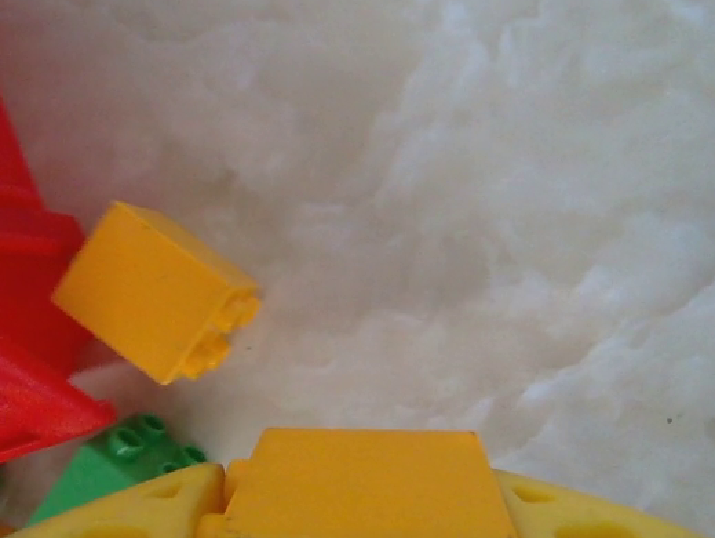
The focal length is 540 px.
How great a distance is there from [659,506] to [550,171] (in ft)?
0.347

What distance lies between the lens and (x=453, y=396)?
0.541 ft

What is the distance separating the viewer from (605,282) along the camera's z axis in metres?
0.164

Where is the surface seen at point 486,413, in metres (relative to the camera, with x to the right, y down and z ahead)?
(0.039, 0.044, 0.164)

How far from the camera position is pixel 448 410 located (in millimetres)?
165

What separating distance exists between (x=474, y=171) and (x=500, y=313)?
0.043 m

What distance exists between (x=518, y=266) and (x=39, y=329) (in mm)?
136

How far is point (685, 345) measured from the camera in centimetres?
16.3

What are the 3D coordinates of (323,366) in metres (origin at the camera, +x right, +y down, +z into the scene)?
(-0.011, 0.030, 0.166)

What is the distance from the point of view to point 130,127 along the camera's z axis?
16.9 cm

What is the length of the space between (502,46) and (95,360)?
0.159 meters

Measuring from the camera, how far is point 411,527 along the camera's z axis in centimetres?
6.4

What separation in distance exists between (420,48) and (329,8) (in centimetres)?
3.0

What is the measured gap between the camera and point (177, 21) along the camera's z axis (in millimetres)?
169

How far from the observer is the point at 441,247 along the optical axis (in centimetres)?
16.5

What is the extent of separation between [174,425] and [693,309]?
162mm

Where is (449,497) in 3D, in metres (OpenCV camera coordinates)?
(0.012, 0.030, 0.070)

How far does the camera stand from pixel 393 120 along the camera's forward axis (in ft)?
0.546
